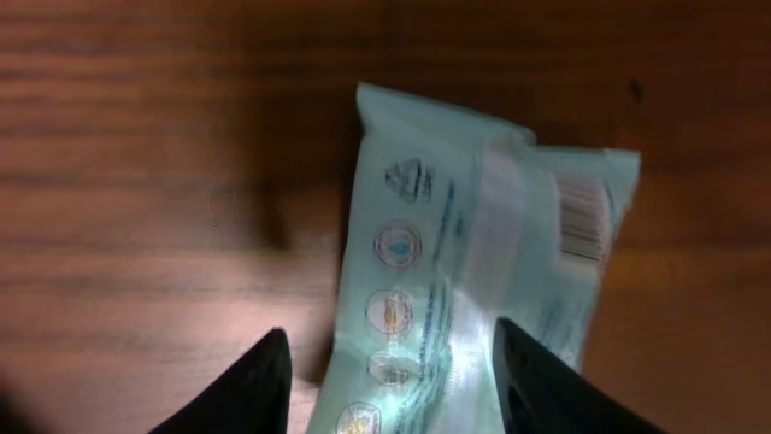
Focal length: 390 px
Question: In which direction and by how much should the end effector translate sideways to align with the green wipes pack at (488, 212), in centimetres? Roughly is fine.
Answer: 3 cm right

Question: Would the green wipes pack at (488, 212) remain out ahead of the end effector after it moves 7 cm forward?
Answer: no

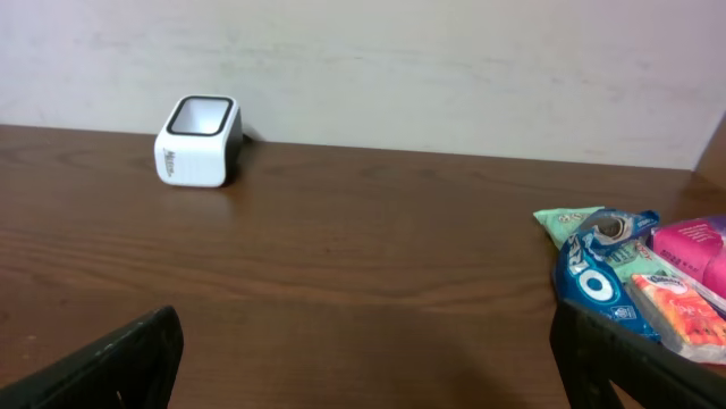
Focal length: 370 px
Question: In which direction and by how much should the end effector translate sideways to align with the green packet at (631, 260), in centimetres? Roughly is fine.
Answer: 26 cm right

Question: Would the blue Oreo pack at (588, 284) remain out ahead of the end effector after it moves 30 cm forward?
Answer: no

